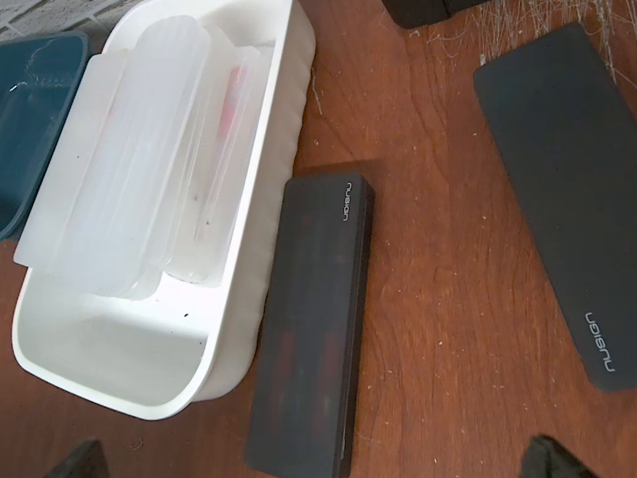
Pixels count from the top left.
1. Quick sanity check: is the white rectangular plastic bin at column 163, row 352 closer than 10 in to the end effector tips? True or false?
False.
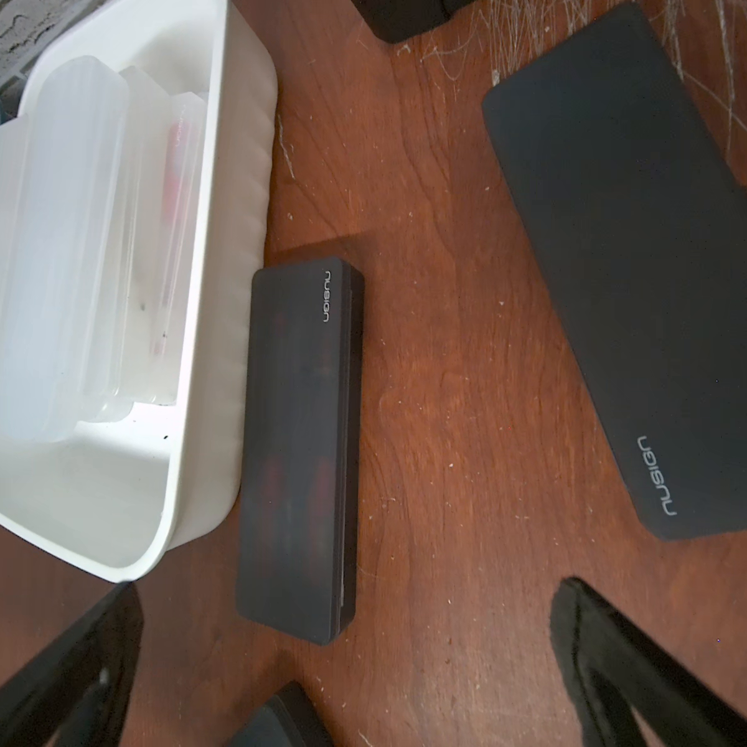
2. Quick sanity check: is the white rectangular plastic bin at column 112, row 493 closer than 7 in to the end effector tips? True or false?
False.
